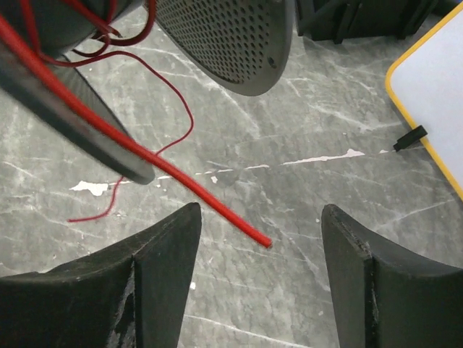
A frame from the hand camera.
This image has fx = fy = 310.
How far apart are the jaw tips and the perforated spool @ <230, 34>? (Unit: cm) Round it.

~8 centimeters

